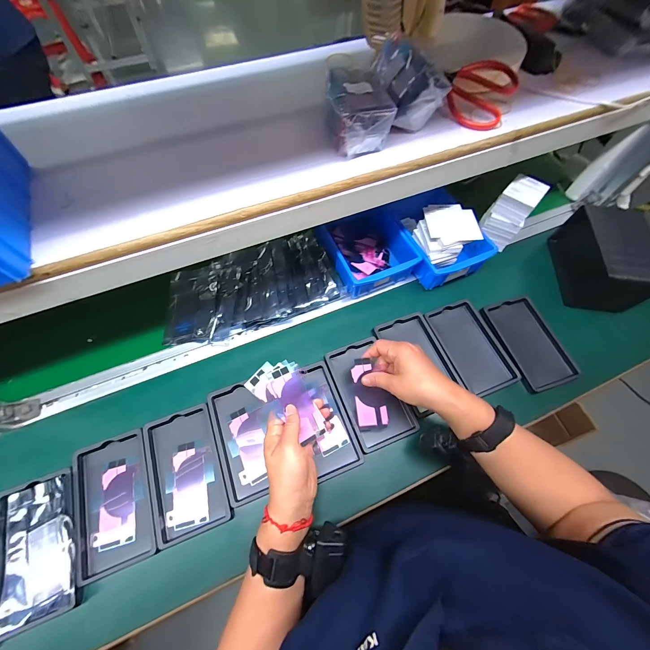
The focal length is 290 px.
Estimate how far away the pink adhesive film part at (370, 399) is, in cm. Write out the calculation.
Endpoints: (365, 358), (374, 428)
Actual span ≈ 10.2 cm
Span in pixels = √((374 - 365)² + (428 - 358)²) = 71 px
Depth = focal length × actual span / span in pixels = 290 × 10.2 / 71 = 41.7 cm
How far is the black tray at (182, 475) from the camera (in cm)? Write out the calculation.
Endpoints: (171, 415), (197, 534)
Actual span ≈ 17.0 cm
Span in pixels = √((197 - 171)² + (534 - 415)²) = 122 px
Depth = focal length × actual span / span in pixels = 290 × 17.0 / 122 = 40.4 cm
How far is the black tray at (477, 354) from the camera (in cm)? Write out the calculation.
Endpoints: (447, 305), (497, 390)
Actual span ≈ 16.7 cm
Span in pixels = √((497 - 447)² + (390 - 305)²) = 99 px
Depth = focal length × actual span / span in pixels = 290 × 16.7 / 99 = 48.9 cm
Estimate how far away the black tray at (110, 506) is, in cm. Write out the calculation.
Endpoints: (106, 440), (120, 567)
Actual span ≈ 17.2 cm
Span in pixels = √((120 - 106)² + (567 - 440)²) = 128 px
Depth = focal length × actual span / span in pixels = 290 × 17.2 / 128 = 39.0 cm
